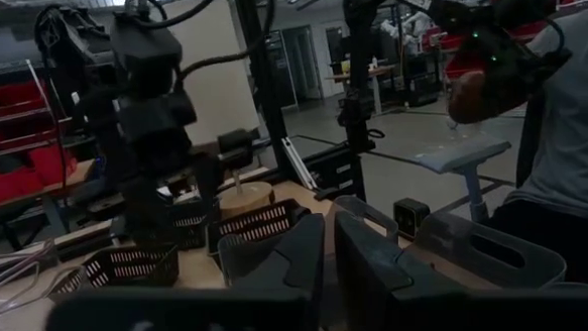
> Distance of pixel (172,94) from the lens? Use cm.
32.8
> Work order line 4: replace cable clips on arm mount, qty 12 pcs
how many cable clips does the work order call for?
It calls for 12 pcs.
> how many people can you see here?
One person is visible, partly cut off at the right edge.
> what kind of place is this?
It looks like an indoor robotics lab or workshop with a smooth grey floor.
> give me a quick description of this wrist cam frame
A dim view past dark gripper fingers to a table with black baskets and clear bins, with robot arms above it and a person in a grey top on the right.
